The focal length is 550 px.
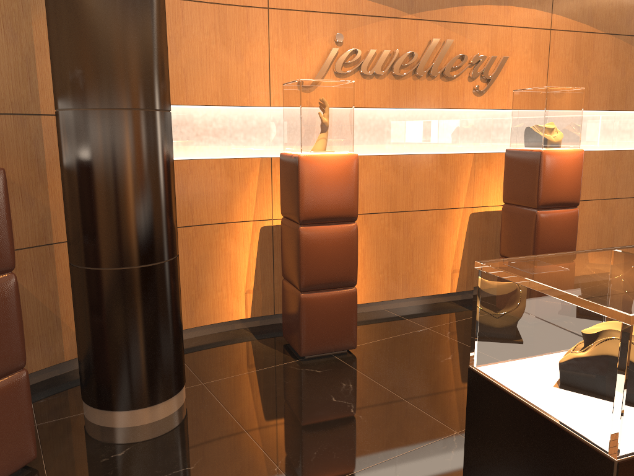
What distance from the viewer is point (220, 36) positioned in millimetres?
4165

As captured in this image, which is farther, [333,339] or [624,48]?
[624,48]

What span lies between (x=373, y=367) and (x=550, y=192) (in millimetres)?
2096

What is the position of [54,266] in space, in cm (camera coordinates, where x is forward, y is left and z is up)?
(365, 175, -19)

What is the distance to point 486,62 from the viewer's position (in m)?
5.04

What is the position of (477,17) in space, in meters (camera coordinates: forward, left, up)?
(4.93, -1.44, 1.98)

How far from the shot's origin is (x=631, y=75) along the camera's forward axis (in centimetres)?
568

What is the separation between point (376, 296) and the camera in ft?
16.6

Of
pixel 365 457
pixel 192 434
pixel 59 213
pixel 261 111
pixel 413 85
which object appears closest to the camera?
pixel 365 457

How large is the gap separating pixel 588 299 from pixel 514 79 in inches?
168

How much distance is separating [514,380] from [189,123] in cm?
320

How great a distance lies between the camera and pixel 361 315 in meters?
5.02

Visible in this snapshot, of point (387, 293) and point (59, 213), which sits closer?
point (59, 213)

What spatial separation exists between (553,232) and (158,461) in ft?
11.6

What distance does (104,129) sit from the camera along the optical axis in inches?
111

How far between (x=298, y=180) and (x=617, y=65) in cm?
391

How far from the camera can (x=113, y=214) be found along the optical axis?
2.90 m

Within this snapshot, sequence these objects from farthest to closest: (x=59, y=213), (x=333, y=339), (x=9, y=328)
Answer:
(x=333, y=339) → (x=59, y=213) → (x=9, y=328)

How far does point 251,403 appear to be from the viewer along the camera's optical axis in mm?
3410

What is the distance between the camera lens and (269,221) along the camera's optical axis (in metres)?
4.58

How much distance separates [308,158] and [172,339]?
58.5 inches

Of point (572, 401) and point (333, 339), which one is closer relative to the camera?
point (572, 401)

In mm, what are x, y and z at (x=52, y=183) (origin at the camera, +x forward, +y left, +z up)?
(3582, 1723, 353)
